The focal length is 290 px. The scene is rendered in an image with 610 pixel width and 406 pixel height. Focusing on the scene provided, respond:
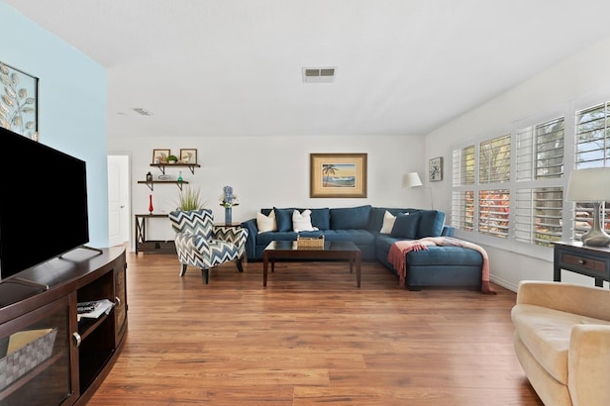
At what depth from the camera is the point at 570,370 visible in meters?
1.24

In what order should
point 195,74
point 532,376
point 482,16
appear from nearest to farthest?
point 532,376 → point 482,16 → point 195,74

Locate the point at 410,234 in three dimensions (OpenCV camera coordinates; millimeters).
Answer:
(1582, 469, 4354)

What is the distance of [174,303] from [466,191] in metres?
4.14

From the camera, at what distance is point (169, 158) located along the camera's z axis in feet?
18.1

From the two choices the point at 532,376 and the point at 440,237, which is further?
the point at 440,237

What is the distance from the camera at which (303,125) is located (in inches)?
192

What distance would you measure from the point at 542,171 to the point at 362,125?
2580 millimetres

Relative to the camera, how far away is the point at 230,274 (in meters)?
3.98

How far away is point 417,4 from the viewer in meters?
1.82

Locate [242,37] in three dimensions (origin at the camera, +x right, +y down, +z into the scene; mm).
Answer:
(-477, -1256, 2191)

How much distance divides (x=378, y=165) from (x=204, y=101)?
137 inches

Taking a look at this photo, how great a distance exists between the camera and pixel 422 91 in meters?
3.32

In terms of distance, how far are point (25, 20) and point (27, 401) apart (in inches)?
91.4

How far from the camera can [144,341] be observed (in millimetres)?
2181

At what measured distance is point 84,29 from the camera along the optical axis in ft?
6.89

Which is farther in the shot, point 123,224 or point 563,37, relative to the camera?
point 123,224

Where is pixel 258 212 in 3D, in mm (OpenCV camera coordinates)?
(-902, 185, 5664)

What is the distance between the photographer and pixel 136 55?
2466mm

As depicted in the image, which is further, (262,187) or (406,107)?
(262,187)

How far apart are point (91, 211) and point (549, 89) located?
4.38m

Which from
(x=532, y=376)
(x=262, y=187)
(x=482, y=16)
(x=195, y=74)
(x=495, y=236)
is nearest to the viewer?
(x=532, y=376)

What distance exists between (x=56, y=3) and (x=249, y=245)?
3542 millimetres
